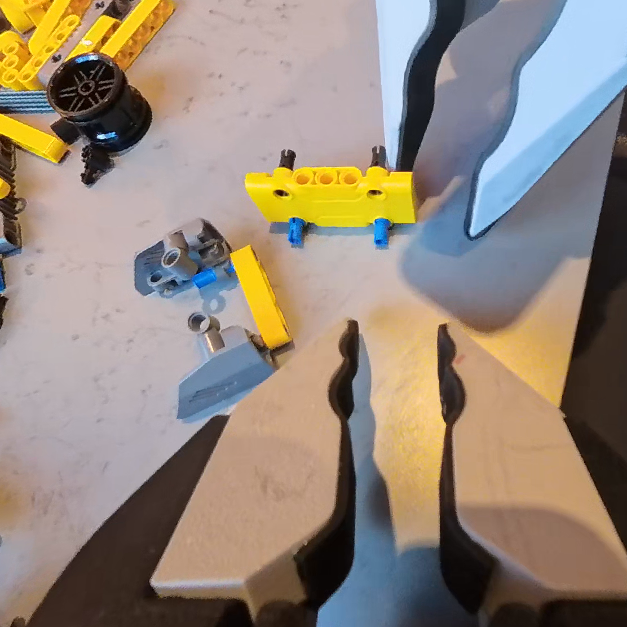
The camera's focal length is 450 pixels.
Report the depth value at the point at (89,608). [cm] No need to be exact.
approximately 6 cm
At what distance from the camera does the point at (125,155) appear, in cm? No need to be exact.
approximately 22 cm
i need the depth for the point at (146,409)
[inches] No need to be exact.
approximately 7 in
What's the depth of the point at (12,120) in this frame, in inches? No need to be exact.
approximately 9 in
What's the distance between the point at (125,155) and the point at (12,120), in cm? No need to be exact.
approximately 5 cm
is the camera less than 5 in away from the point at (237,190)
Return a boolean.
false
